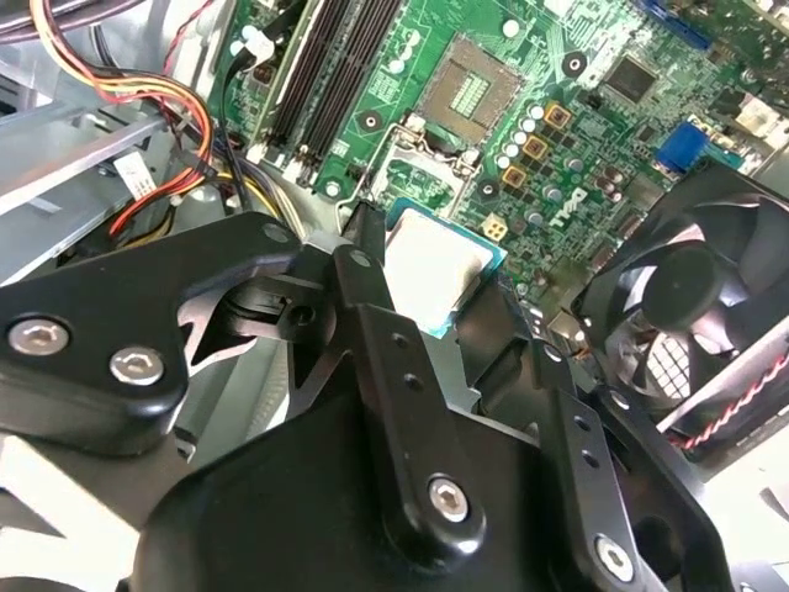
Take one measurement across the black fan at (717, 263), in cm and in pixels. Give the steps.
Real span ≈ 9.2 cm
Endpoints: (607, 374), (782, 199)
Span in pixels = √((782 - 607)² + (374 - 199)²) = 247 px
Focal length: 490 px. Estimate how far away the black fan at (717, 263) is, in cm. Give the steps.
Depth = focal length × real span / span in pixels = 490 × 9.2 / 247 = 18.3 cm
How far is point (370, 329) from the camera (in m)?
0.087
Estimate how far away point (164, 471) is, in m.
0.064
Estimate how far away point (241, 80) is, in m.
0.250
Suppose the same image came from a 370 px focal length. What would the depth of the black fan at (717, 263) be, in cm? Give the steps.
Depth = focal length × real span / span in pixels = 370 × 9.2 / 247 = 13.8 cm
